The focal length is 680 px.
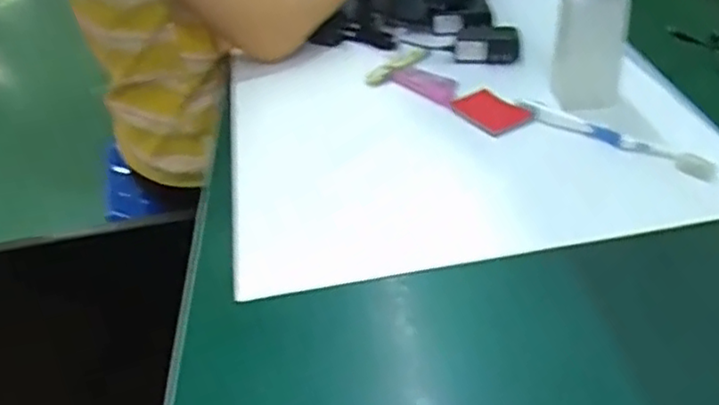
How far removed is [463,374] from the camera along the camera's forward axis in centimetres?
48.6

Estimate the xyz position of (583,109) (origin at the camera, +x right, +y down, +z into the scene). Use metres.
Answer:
(0.210, -0.088, 0.630)

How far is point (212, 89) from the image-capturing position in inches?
31.97

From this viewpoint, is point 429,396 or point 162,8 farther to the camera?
point 162,8

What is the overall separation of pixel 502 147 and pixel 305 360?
0.845ft

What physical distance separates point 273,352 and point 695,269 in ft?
0.996

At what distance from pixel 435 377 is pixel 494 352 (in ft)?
0.152

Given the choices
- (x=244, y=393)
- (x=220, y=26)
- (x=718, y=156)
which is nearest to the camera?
(x=244, y=393)

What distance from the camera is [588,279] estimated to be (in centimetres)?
47.9

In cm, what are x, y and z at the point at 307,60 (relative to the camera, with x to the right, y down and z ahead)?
(-5.8, -16.2, 76.6)

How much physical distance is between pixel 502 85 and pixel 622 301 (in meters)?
0.328

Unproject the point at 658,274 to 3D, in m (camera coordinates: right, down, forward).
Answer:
(0.213, 0.051, 0.476)

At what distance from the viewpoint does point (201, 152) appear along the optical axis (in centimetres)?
85.3

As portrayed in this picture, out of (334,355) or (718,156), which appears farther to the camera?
(718,156)

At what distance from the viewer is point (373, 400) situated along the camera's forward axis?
0.483m

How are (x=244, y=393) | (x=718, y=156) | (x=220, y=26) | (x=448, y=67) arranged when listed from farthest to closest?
(x=220, y=26) → (x=448, y=67) → (x=718, y=156) → (x=244, y=393)

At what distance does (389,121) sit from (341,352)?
27.5 cm

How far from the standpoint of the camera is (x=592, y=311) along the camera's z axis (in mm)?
480

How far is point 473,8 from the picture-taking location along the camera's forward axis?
30.75 inches

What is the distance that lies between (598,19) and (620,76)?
56 millimetres

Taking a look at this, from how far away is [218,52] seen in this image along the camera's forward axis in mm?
778

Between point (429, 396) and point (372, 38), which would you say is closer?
point (429, 396)

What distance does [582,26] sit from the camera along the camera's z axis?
603mm
